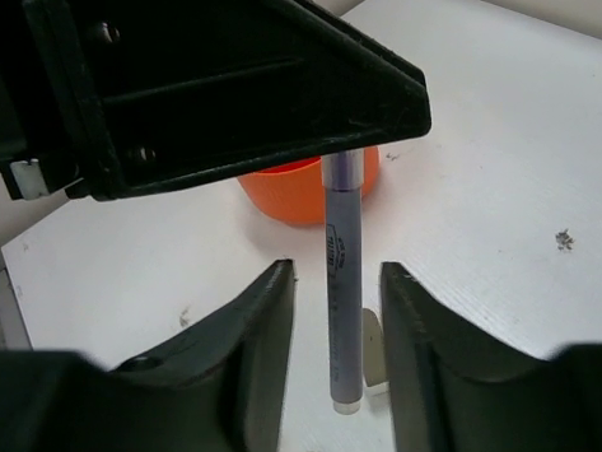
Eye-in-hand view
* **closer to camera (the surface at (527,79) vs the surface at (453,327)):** The surface at (453,327)
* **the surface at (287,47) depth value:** 121 mm
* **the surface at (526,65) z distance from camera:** 561 mm
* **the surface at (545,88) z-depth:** 531 mm
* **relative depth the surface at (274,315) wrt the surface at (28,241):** -539 mm
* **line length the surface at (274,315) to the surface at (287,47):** 64 mm
